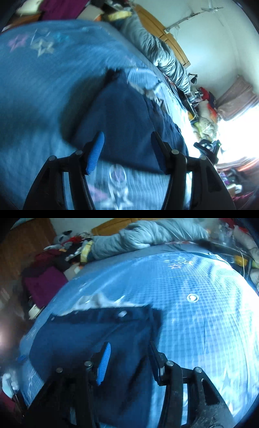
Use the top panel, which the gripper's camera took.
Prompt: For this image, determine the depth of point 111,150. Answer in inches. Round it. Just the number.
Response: 7

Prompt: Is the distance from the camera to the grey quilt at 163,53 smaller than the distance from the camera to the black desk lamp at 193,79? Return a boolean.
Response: true

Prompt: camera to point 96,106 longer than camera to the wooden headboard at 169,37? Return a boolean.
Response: false

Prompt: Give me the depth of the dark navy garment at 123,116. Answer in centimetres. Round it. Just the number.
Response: 23

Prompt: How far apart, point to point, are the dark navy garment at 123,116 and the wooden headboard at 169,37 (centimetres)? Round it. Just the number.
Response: 179

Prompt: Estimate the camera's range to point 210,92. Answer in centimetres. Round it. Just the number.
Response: 162

